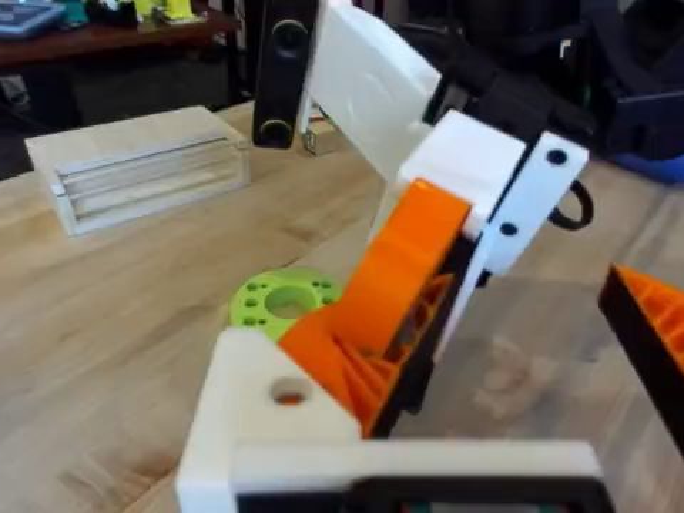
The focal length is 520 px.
From where this photo was taken, how far away is the spot at (267, 113)?
A: 50.3 centimetres
B: 29.8 centimetres
Answer: B
Measure how far the spot at (170, 71) and the spot at (275, 109) are from each other.
A: 224.2 centimetres
B: 347.6 centimetres
Answer: B
The spot at (170, 71) or the spot at (267, 480): which one is nearer the camera?
A: the spot at (170, 71)
B: the spot at (267, 480)
Answer: B
